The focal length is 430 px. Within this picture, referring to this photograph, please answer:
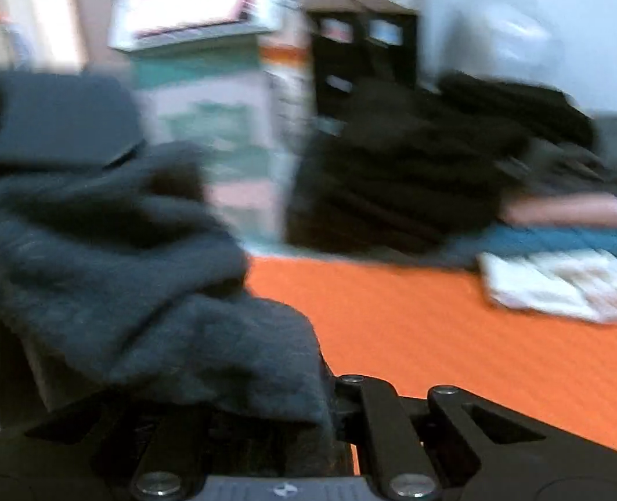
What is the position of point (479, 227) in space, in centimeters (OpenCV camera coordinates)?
(21.4, -3.0, 51.2)

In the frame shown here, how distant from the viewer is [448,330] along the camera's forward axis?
1.690 feet

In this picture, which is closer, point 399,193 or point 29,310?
point 29,310

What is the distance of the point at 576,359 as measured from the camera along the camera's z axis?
17.94 inches

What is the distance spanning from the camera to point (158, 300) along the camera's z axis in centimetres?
7.4

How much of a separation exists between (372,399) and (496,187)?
457 mm

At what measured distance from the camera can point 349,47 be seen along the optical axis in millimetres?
907

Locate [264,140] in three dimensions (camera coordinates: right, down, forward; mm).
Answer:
(-60, -154, 587)

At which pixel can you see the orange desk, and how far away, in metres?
(472, 325), 0.517 metres

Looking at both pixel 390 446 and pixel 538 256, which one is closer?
pixel 390 446

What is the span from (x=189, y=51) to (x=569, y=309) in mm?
596

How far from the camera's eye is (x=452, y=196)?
1.641 feet

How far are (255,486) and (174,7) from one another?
2.057 ft

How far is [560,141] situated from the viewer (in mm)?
454

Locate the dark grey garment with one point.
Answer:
(135, 267)

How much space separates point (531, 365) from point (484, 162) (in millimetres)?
246

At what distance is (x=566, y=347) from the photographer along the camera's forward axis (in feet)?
1.547

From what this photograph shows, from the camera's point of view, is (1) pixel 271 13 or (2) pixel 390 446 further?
(1) pixel 271 13

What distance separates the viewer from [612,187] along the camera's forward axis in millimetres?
437
